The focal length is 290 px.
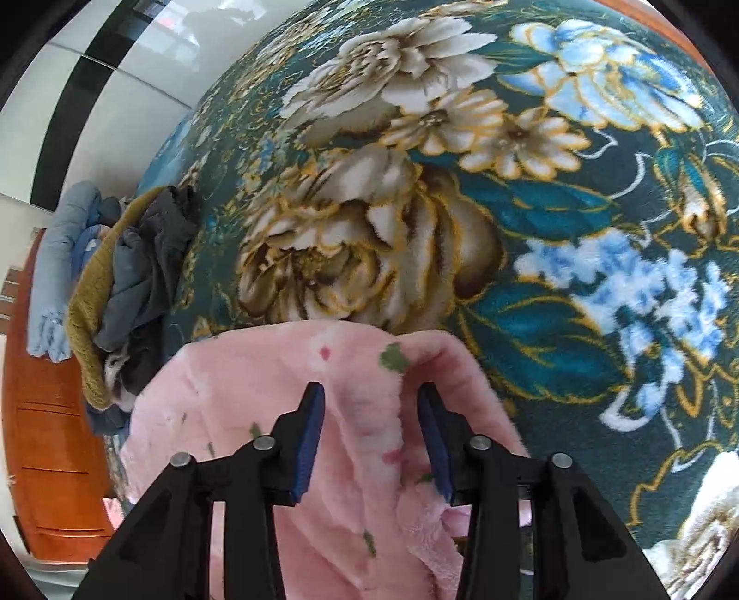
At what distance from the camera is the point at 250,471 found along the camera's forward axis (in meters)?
0.065

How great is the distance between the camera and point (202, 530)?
0.167ft

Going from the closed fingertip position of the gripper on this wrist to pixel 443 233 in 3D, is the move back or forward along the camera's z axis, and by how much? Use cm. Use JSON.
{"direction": "forward", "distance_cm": 2.8}

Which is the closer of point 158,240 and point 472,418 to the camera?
point 472,418

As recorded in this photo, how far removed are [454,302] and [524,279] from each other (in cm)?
4.0

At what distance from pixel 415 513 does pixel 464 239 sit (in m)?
0.142

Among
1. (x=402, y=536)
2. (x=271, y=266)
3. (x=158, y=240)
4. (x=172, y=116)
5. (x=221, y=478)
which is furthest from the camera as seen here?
(x=172, y=116)

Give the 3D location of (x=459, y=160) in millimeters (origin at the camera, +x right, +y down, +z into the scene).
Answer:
(60, -103, 160)

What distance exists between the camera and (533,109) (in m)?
0.132

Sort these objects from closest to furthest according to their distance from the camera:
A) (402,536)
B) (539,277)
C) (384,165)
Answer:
(402,536), (539,277), (384,165)

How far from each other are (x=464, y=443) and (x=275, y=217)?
0.242m

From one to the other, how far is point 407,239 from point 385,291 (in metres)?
0.035

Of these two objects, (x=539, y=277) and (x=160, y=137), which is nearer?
(x=539, y=277)

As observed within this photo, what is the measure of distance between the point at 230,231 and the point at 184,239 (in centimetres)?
12.1

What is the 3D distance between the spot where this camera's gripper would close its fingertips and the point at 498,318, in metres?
0.074

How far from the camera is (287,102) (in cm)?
30.2

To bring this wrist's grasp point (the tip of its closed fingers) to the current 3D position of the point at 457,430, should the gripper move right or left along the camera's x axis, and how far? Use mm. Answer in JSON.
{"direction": "right", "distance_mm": 29}

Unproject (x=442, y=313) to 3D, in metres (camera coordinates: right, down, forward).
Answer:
(0.040, -0.002, 0.150)

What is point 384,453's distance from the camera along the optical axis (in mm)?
111

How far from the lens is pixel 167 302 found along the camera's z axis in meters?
0.352

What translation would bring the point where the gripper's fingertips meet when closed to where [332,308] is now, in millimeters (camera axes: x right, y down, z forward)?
(-25, -42, 59)

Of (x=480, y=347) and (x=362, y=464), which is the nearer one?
(x=362, y=464)

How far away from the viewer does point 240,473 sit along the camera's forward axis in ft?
0.207

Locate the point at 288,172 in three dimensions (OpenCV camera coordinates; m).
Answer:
(-0.080, -0.146, 0.250)

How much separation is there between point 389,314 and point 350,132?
17.7cm

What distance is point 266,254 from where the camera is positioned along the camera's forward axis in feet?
0.786

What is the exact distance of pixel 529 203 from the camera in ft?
0.435
